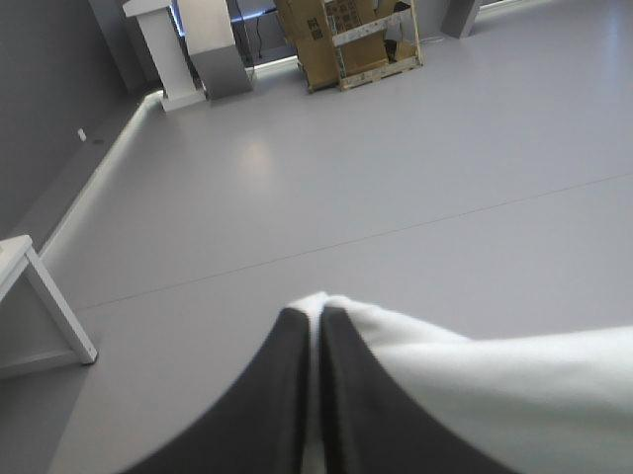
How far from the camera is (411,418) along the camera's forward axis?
72 mm

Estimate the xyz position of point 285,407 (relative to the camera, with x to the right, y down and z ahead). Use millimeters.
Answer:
(-4, 31, 77)

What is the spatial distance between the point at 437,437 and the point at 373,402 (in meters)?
0.012

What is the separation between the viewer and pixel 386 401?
0.077 meters

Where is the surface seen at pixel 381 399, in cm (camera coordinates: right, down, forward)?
(1.1, 3.0, 7.8)

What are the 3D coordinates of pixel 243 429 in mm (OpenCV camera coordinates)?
(-10, 30, 69)

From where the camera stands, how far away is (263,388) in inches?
3.17

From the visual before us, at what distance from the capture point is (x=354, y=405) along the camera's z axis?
0.247ft

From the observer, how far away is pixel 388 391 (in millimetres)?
80

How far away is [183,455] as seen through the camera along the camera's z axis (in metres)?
0.062

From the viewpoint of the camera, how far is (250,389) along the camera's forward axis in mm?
81

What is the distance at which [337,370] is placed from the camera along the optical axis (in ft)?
0.284

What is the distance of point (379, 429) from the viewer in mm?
69
